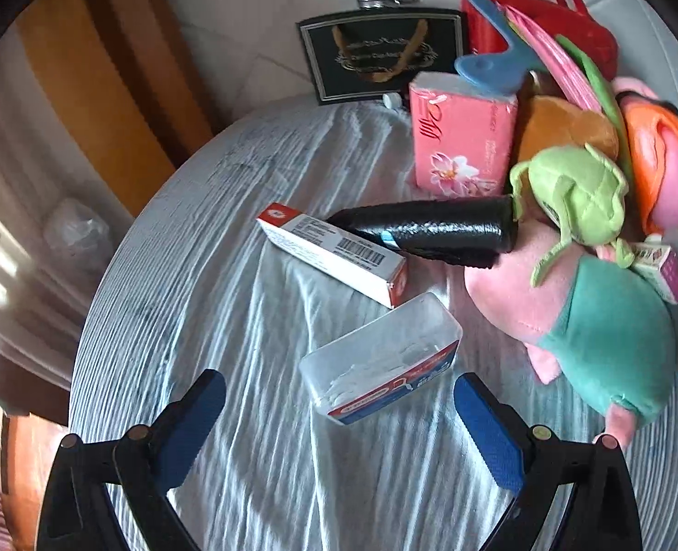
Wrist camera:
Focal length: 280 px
Q: How far into the scene is pixel 433,177, counting from the camera?
A: Approximately 0.249 m
Q: please estimate depth for pixel 353,499
A: Approximately 0.133 m
Q: Compute the depth of pixel 355,473 in camera coordinates.
A: Approximately 0.143 m
Q: distance from camera to pixel 449,221?
A: Approximately 0.152 m
Q: How far do you reckon pixel 355,473 is from pixel 433,177?
A: Approximately 0.253 m
Q: Compute the norm of the vector from pixel 449,221 to pixel 400,272.
A: Approximately 0.047 m
